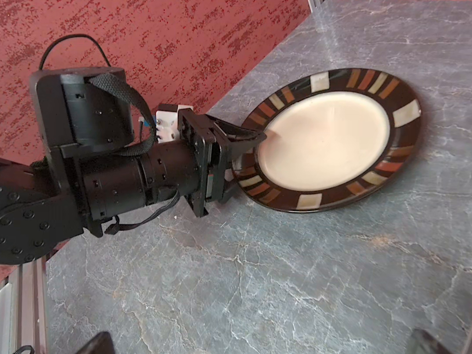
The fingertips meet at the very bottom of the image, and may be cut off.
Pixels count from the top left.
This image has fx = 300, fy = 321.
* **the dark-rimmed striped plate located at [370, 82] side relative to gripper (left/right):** right
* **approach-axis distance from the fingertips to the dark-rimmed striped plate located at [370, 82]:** 12.5 inches
